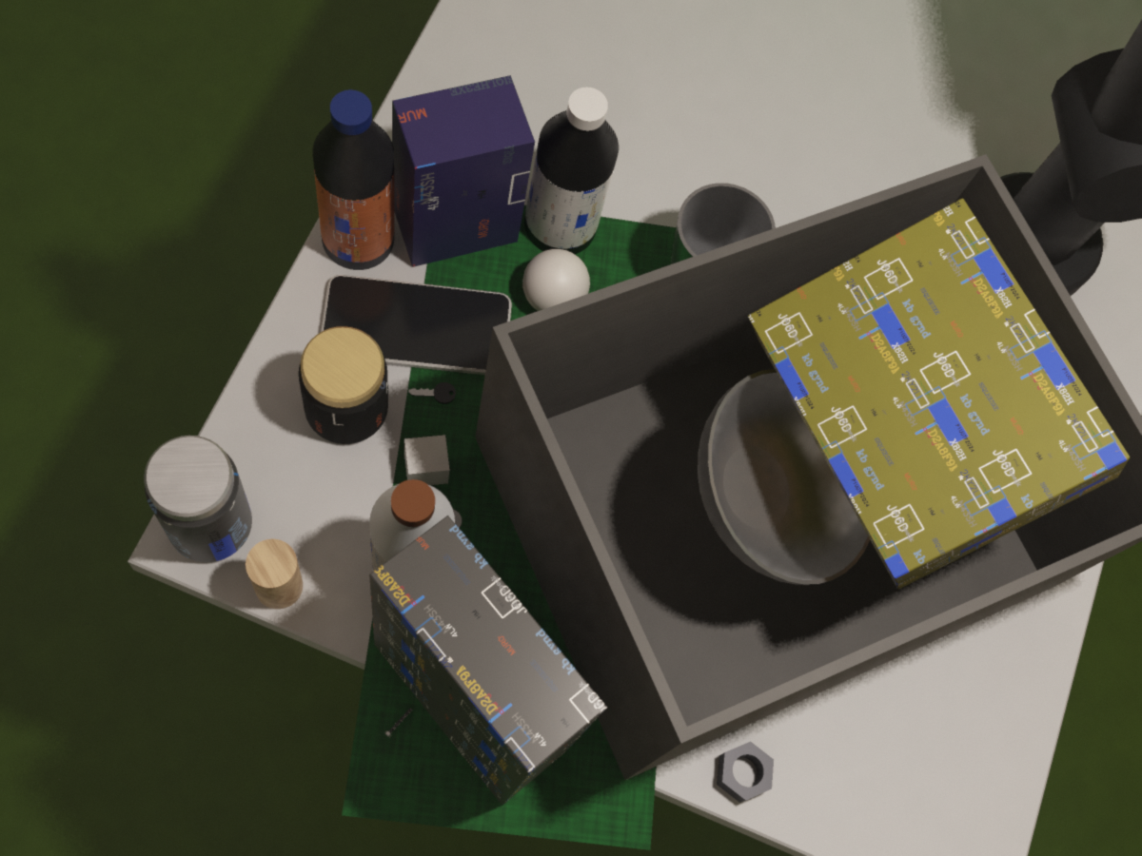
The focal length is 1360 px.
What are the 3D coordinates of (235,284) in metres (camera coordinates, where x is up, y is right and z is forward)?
(0.194, -0.455, 1.841)

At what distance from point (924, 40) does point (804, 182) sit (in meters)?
0.212

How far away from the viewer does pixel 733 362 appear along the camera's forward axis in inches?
46.04

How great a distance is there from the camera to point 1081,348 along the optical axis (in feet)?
3.201

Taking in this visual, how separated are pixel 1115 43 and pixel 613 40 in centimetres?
50.6

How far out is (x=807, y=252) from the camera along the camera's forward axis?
40.25 inches

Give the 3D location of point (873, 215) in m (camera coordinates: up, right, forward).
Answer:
(0.158, 0.225, 1.008)

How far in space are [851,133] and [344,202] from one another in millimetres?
500

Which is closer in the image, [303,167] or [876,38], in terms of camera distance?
[876,38]

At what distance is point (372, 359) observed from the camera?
3.388 feet

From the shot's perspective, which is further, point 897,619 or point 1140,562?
point 1140,562

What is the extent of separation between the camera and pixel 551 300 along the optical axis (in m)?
1.125

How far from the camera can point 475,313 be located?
115.0cm

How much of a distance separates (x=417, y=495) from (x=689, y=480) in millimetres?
290

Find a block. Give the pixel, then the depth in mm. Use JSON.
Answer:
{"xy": [427, 459], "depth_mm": 1073}

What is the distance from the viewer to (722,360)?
1169 mm

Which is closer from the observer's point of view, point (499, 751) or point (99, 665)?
point (499, 751)

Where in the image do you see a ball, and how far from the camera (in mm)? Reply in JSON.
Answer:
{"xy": [555, 279], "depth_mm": 1119}

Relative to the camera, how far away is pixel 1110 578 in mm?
1846
